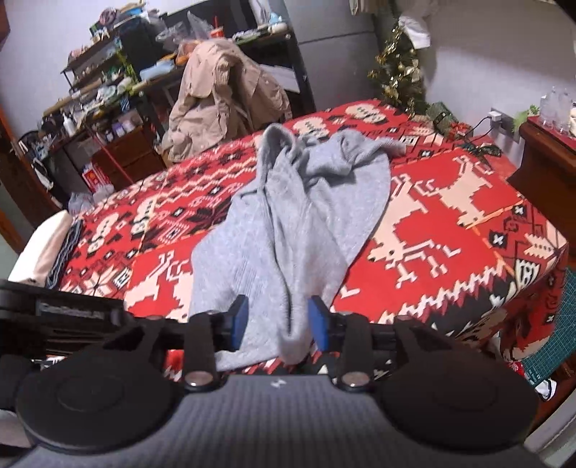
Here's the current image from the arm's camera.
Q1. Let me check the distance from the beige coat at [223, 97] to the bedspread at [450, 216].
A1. 95.1 centimetres.

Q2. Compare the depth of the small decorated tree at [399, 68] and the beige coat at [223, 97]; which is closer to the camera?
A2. The beige coat.

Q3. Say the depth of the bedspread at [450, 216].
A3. 26.3 centimetres.

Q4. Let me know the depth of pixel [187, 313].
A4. 27.7 centimetres.

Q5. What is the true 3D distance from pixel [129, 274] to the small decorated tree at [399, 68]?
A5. 147.1 centimetres.

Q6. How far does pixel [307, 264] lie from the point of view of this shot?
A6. 23.6 centimetres.

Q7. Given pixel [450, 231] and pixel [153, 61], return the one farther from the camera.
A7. Pixel [153, 61].

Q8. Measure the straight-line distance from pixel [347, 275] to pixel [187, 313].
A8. 17.7 centimetres.

